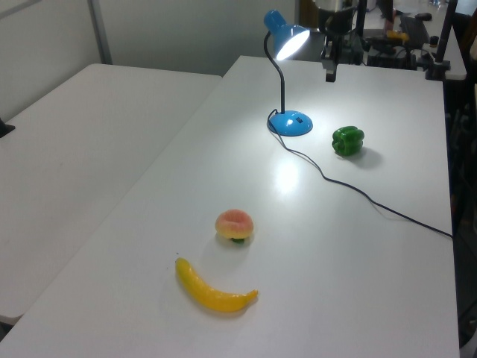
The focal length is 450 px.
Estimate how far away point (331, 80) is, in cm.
107.4
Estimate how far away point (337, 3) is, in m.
0.93
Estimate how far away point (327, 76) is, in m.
1.07
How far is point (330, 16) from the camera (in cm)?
96.4
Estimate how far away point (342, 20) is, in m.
0.96
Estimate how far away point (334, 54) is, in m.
1.02
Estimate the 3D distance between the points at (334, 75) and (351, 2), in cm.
18.5
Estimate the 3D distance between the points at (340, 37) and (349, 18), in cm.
6.3
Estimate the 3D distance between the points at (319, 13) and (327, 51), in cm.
8.3
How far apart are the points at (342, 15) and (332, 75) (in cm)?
15.1
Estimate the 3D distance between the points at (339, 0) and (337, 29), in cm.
6.4
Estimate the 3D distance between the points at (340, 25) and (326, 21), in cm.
3.3
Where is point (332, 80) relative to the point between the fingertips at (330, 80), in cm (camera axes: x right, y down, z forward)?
0.0, 0.4, -1.6
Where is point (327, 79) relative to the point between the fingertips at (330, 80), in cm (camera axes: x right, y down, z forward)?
-1.0, 0.0, -1.5
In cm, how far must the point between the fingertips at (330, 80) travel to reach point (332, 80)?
1.9
